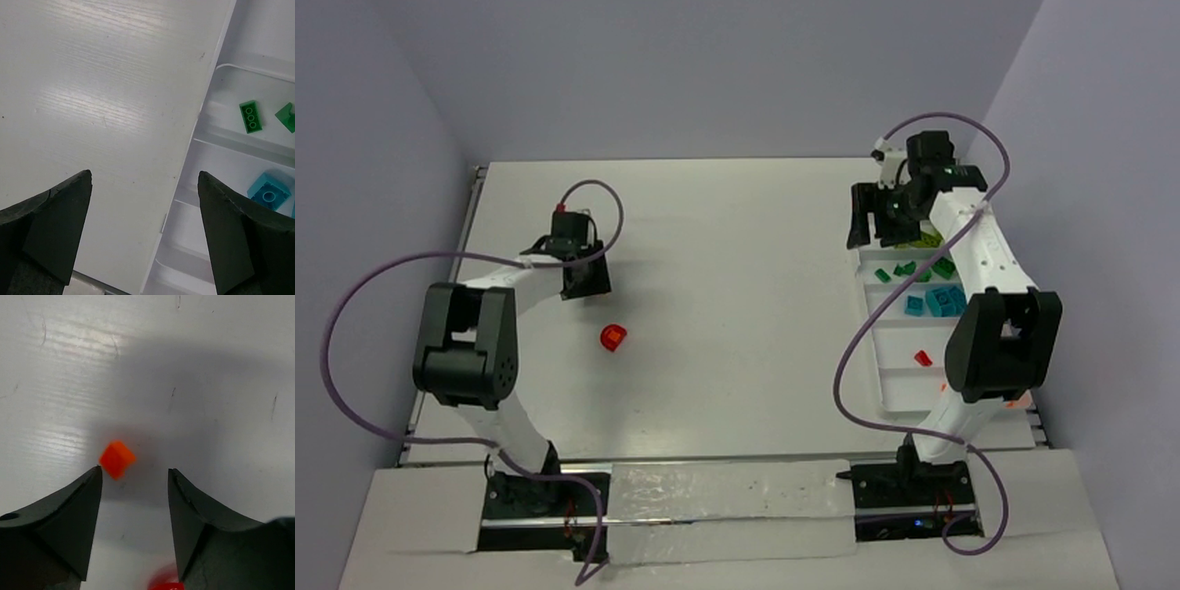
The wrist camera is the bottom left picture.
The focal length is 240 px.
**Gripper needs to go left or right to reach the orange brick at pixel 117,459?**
Left.

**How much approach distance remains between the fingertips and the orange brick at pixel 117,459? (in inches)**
0.4 inches.

